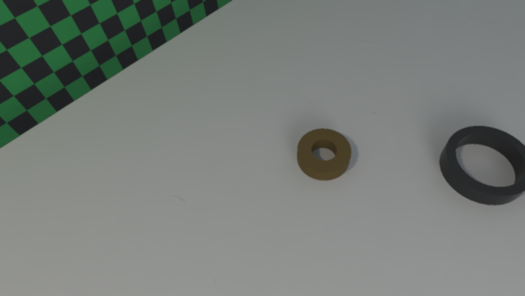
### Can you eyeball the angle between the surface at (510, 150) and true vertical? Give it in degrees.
0

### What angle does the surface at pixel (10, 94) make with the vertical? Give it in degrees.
0

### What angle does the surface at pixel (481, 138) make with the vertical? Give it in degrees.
0

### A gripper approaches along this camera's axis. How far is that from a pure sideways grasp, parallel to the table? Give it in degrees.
55

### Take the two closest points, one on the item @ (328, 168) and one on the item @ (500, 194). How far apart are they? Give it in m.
0.111

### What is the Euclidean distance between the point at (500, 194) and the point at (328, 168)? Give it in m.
0.191

